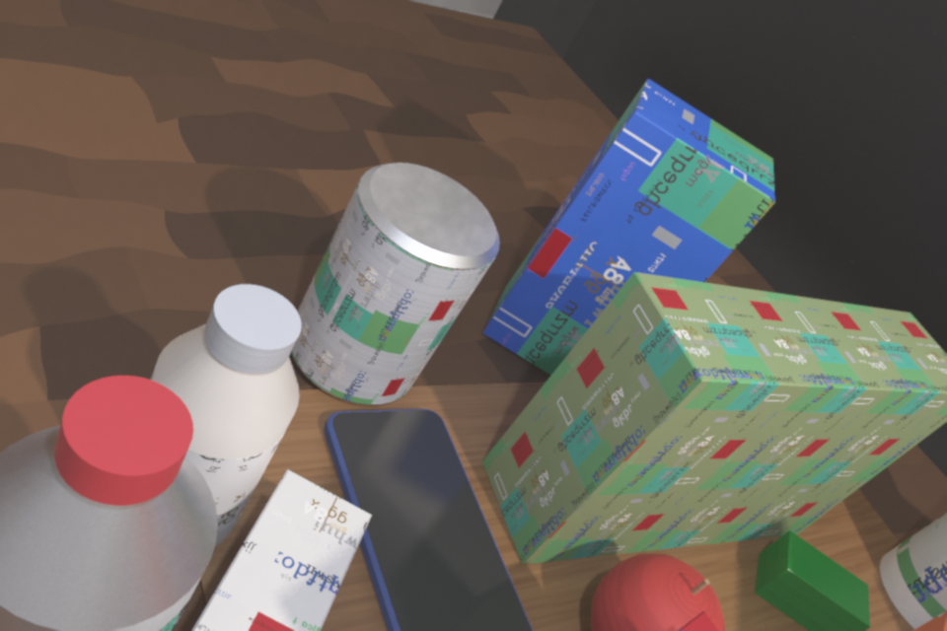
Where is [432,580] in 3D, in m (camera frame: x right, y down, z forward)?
(-0.018, 0.119, 0.369)

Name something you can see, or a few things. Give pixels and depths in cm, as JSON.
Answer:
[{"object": "box", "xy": [634, 220], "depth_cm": 45.3}, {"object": "block", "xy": [812, 587], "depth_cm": 45.6}]

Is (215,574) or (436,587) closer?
(215,574)

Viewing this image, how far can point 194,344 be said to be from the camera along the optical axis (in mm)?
282

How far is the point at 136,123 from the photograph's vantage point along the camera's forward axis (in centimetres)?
51.4

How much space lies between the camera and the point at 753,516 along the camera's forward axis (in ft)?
1.54

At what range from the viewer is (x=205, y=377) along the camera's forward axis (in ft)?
0.91

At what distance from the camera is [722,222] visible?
44.0cm

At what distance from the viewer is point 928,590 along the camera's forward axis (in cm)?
50.9

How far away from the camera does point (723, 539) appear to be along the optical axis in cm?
48.6

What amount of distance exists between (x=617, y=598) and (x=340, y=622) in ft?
0.40

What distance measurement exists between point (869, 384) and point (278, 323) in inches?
10.92

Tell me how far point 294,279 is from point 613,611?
0.834 feet

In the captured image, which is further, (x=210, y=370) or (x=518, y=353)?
(x=518, y=353)

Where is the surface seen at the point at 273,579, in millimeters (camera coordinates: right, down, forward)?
(-71, 94, 291)

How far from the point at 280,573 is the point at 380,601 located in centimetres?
7.5

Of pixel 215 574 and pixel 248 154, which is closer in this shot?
pixel 215 574

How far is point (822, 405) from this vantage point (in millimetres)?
381
